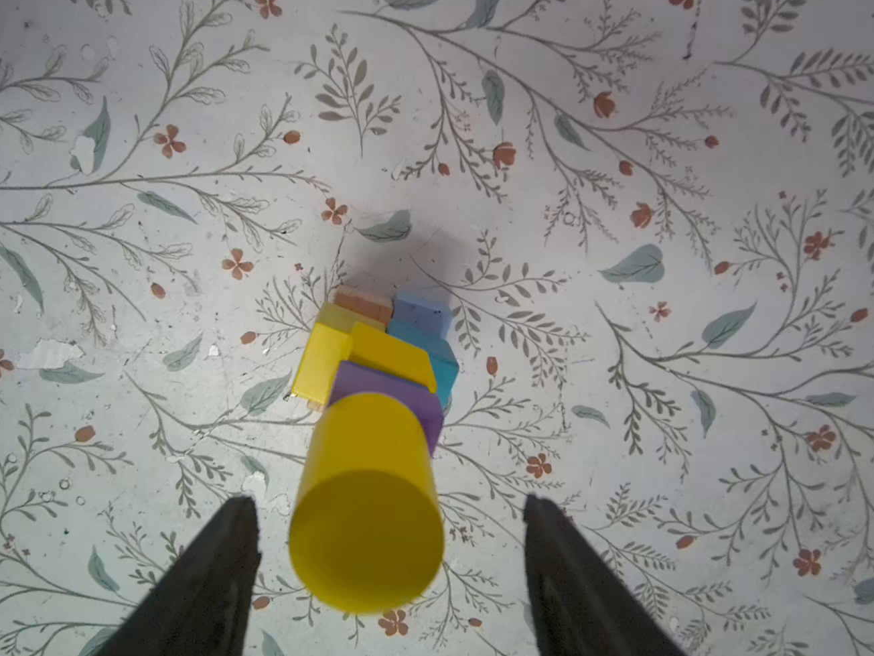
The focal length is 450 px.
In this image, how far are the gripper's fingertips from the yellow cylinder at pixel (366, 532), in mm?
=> 13 millimetres
